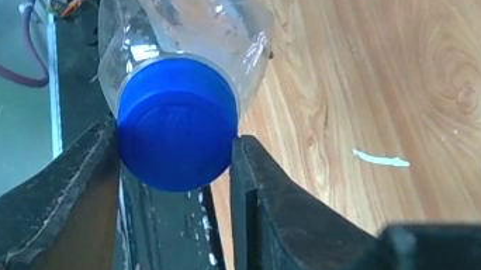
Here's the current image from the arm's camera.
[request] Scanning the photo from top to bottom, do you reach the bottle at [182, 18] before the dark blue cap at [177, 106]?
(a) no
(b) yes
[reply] b
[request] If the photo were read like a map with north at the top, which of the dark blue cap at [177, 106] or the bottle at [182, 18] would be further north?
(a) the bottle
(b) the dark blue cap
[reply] a
